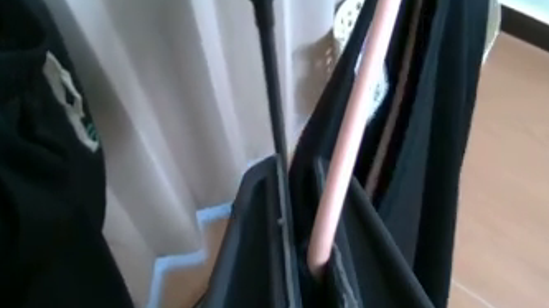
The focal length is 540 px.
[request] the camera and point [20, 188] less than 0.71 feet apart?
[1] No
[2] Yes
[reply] [1] No
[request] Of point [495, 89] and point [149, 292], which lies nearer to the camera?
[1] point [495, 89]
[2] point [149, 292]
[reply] [2] point [149, 292]
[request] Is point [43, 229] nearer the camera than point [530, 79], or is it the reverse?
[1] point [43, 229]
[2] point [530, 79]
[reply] [1] point [43, 229]
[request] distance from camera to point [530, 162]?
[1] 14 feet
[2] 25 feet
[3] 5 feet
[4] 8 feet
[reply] [3] 5 feet
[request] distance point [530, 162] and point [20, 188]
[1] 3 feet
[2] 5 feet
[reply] [2] 5 feet
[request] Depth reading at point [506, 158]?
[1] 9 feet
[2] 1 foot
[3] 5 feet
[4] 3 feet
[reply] [3] 5 feet
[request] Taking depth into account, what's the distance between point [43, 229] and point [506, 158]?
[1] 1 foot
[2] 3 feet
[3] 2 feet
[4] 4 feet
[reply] [4] 4 feet
